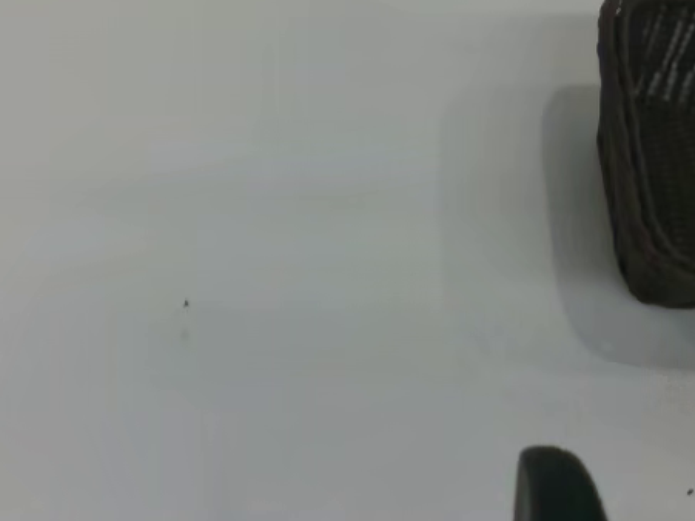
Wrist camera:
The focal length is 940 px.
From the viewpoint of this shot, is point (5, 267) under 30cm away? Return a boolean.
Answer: False
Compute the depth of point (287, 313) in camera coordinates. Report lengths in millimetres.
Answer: 546mm.
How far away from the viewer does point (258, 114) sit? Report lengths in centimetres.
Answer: 61.7cm.
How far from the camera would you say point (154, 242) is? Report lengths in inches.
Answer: 22.3in.
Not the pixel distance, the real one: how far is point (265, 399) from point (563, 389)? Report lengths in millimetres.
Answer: 167mm.
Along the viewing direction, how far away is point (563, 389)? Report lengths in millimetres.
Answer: 527mm.
